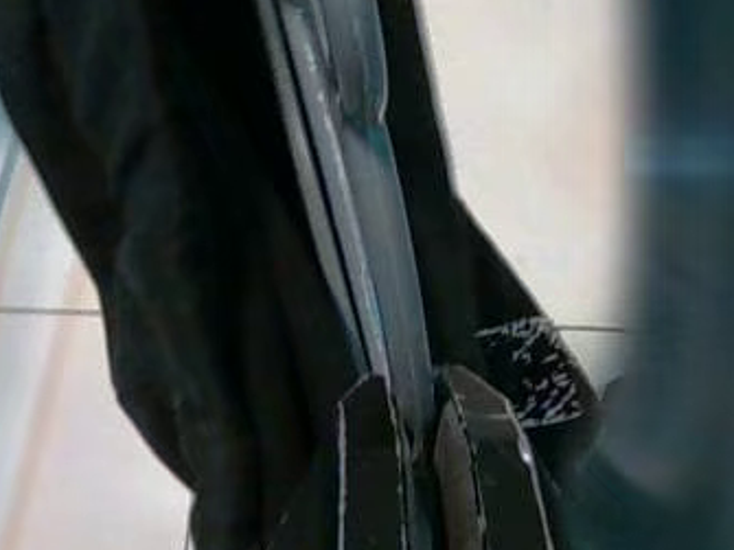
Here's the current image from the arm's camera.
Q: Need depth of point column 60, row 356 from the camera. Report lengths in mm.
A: It's roughly 950 millimeters from the lens.
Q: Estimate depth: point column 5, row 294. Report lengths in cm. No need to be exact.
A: It's 98 centimeters away.
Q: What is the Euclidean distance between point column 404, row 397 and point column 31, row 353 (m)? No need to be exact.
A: 0.93 meters
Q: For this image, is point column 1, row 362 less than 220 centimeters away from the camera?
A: Yes
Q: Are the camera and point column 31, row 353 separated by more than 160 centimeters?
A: No
